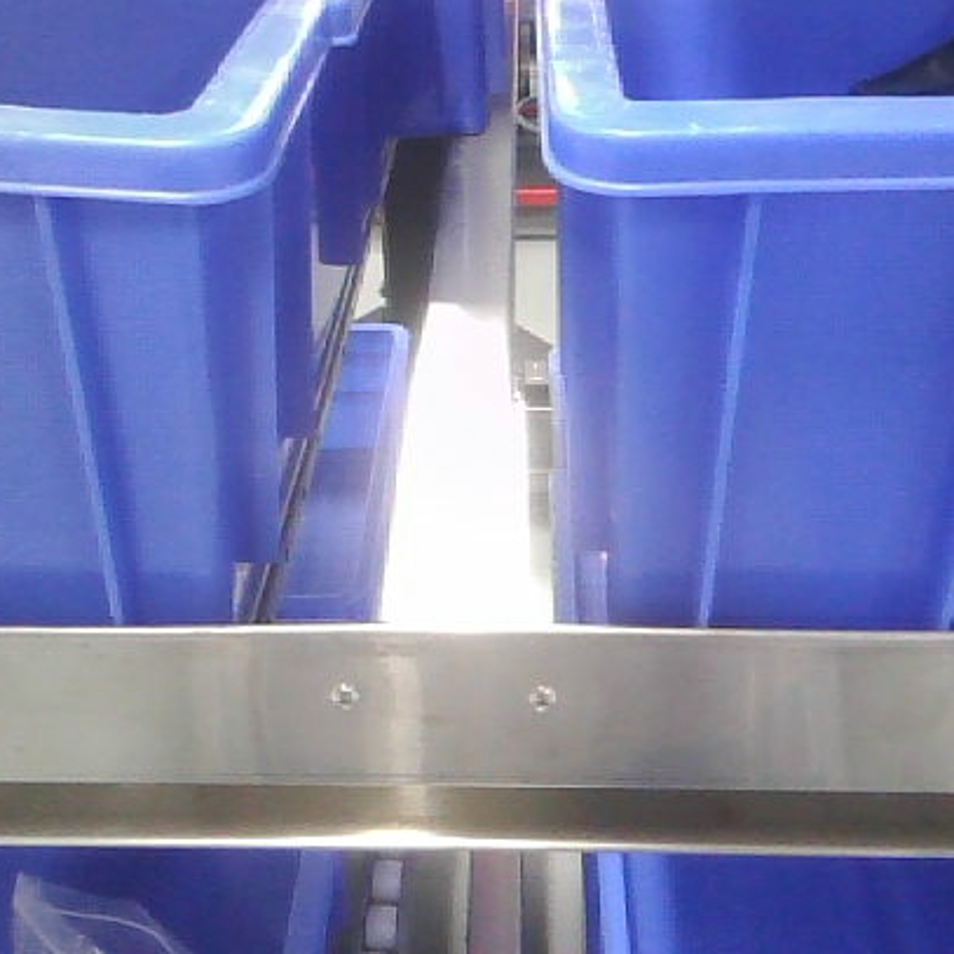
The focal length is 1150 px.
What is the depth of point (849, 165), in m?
0.24
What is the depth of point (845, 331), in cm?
28.1
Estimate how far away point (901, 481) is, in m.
0.31
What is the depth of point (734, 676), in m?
0.33
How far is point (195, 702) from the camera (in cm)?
33.8
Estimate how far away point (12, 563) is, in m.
0.33
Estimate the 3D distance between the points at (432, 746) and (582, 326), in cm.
13.5
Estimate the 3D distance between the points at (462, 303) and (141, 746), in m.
0.22
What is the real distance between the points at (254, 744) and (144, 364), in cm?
12.8
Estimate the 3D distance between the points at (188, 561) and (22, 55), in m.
0.37
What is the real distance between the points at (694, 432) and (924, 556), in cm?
8.1
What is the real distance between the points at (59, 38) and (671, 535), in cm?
43.0
